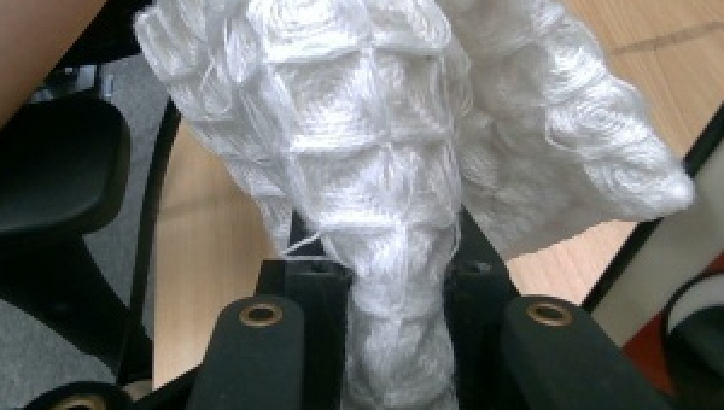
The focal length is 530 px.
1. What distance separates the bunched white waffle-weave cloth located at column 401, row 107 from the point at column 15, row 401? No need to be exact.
Approx. 1184 mm
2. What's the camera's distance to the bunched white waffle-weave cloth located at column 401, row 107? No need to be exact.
Approx. 75 mm
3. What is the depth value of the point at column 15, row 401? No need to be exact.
Approx. 966 mm
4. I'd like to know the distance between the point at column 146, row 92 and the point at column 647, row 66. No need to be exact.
Approx. 1259 mm
